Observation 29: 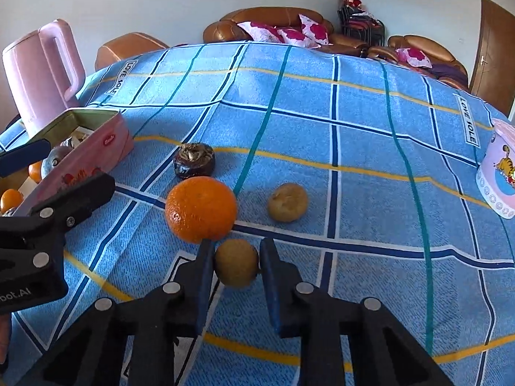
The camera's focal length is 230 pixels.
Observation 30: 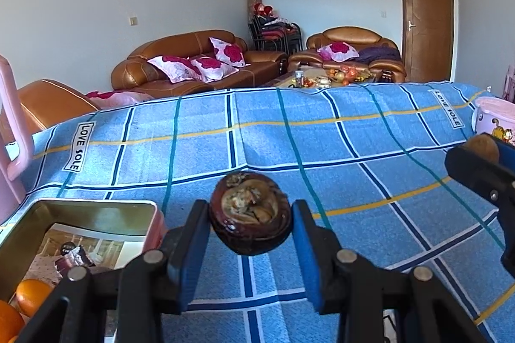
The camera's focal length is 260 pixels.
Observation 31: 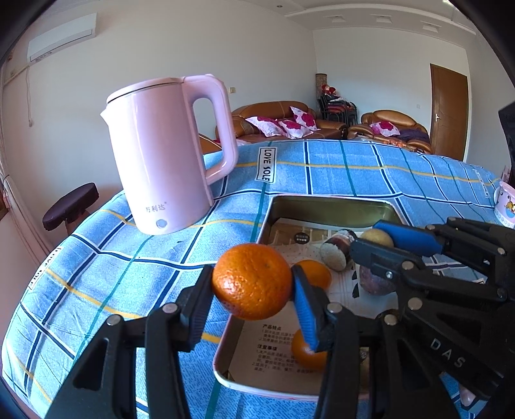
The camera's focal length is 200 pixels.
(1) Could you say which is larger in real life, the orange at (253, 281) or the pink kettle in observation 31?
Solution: the pink kettle
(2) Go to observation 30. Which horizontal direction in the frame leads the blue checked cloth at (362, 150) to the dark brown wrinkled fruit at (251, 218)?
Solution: left
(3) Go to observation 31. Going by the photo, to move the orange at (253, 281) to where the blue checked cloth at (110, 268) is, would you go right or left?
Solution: left
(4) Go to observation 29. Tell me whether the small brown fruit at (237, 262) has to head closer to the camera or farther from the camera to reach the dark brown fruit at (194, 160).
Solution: farther
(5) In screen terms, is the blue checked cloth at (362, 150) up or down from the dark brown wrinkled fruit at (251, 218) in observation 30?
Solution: up
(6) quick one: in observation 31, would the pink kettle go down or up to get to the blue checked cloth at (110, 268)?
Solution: down
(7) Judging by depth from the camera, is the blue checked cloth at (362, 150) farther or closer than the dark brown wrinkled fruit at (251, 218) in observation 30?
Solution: farther
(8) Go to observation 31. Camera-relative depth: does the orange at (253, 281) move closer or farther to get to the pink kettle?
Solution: farther
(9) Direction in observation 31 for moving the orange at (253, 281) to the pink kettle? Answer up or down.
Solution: up
